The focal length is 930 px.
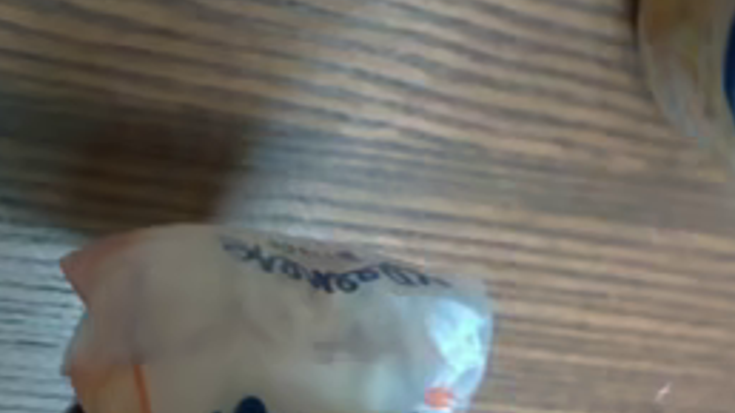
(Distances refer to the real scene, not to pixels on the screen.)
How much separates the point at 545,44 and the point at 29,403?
0.107 m

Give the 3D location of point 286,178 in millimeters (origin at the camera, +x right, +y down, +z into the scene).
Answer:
(-13, -5, 150)

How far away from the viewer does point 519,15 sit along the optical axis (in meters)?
0.144

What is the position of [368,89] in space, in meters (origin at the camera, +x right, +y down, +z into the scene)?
(0.000, -0.018, 0.145)

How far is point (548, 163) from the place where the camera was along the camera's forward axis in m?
0.160

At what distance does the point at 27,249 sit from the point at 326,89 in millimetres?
54

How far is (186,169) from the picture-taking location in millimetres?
144

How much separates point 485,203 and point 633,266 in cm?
3.4

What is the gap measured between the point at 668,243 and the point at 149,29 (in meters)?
0.102

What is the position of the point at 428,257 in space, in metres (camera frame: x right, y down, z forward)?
(0.010, 0.008, 0.165)

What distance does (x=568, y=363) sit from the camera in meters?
0.186

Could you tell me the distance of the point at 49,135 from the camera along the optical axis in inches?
5.32

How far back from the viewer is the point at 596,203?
0.167 m

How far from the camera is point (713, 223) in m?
0.176

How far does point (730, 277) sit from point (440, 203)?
0.062 m

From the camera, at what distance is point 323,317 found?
82 mm

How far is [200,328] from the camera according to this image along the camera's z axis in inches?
3.07

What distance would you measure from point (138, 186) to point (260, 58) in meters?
0.029
